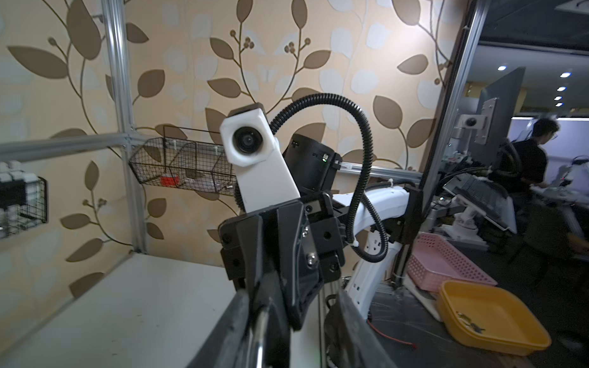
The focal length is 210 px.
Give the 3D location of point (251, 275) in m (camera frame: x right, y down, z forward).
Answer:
(-0.024, 0.047, 0.117)

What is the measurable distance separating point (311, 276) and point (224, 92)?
2.208ft

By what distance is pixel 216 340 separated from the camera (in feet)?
0.218

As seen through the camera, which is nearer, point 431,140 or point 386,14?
point 386,14

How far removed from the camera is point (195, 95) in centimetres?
69.4

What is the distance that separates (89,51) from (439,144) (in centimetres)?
105.5

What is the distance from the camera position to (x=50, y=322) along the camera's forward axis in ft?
1.776

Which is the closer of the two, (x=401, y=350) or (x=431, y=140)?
(x=401, y=350)

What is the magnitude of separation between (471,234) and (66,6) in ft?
5.870

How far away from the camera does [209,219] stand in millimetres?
826

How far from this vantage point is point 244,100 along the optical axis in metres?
0.686

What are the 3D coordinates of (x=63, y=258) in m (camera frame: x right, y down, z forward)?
(-0.652, 0.195, 0.589)

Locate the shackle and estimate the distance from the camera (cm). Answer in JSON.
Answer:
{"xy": [261, 329], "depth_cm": 7.6}

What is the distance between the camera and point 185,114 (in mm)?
712

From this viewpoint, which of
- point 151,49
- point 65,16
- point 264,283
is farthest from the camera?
point 151,49

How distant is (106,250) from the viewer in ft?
2.376

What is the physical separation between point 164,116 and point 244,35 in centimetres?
36.5

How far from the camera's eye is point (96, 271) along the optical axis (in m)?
0.692
